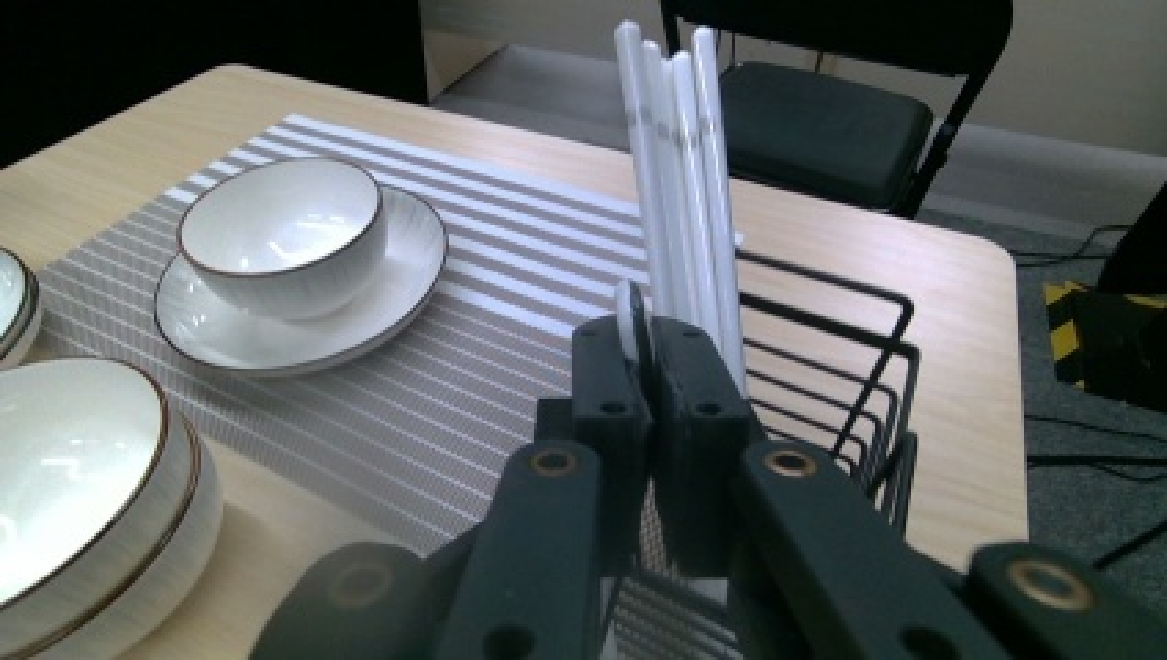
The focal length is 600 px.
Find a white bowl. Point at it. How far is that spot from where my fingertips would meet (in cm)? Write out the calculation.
Where the fingertips would meet: pixel (629, 363), depth ≈ 11.2 cm
White bowl: pixel (282, 232), depth ≈ 38.0 cm
Forward = object depth - fingertip depth = 38.0 - 11.2 = 26.8 cm
Right of the fingertips ≈ -20.0 cm
Down from the fingertips ≈ -6.8 cm
Straight-line distance = sqrt(forward^2 + right^2 + down^2) = sqrt(26.8^2 + (-20.0)^2 + (-6.8)^2) = 34.1 cm
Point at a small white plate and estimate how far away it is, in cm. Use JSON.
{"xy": [232, 339], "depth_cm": 37.1}
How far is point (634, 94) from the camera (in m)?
0.192
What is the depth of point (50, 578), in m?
0.191
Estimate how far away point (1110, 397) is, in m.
1.132
